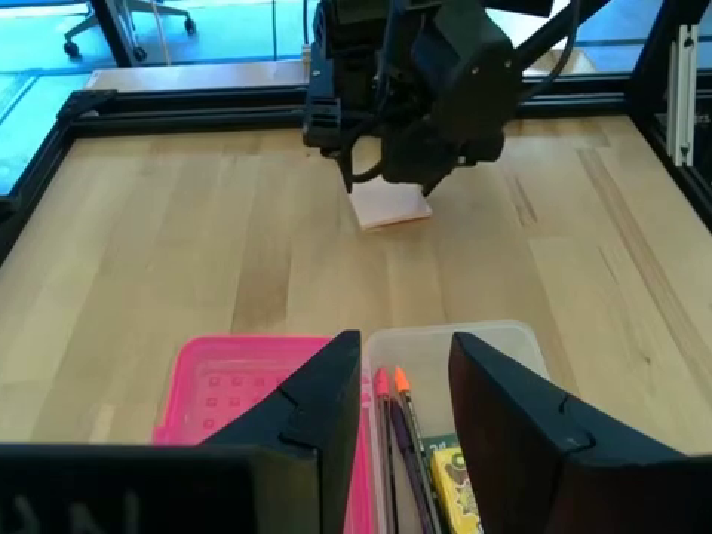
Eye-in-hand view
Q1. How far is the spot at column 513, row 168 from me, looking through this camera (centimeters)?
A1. Roughly 55.5 cm.

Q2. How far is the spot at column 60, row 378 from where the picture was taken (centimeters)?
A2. It's roughly 39.8 cm from the lens.

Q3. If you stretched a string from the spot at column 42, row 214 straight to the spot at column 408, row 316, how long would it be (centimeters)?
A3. My estimate is 42.1 cm.

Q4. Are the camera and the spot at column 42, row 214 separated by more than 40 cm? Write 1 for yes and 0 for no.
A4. 1

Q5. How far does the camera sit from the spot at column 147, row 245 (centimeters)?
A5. The camera is 49.4 cm from the spot at column 147, row 245.

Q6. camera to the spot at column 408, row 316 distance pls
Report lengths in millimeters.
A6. Depth: 426 mm.

